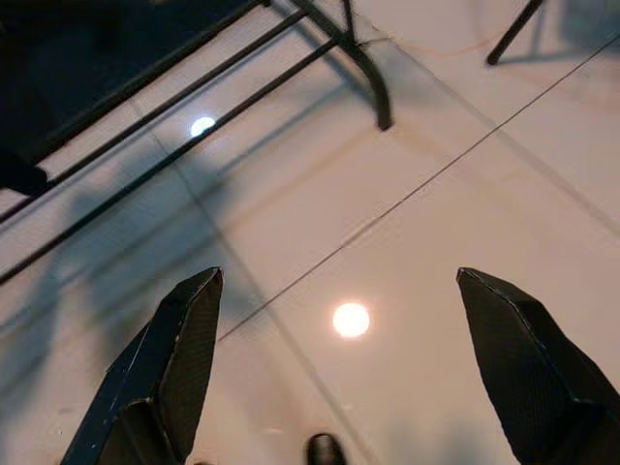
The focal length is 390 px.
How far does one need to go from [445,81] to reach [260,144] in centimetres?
46.5

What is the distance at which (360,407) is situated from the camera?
2.274 ft

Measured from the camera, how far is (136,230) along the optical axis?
916mm

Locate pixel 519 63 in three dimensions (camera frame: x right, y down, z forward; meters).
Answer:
(0.498, -0.386, 0.911)

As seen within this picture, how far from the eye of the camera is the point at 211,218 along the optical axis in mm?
894

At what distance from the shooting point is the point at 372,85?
0.834 metres

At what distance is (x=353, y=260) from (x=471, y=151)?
0.356 meters

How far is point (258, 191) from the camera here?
0.897 meters

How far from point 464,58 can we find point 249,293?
750mm

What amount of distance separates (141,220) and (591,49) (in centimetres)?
111.2

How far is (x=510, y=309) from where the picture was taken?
88 millimetres

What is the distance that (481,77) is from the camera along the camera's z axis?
0.914 m

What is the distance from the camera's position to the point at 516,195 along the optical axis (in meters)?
0.809

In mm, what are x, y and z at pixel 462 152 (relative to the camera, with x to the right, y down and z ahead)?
(340, -166, 855)

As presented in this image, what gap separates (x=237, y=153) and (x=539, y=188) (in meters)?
0.672

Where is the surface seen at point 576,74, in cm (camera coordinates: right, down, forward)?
(60.7, -34.7, 87.6)

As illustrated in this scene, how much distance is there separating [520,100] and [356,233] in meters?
0.484

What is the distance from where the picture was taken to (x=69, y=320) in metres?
0.862
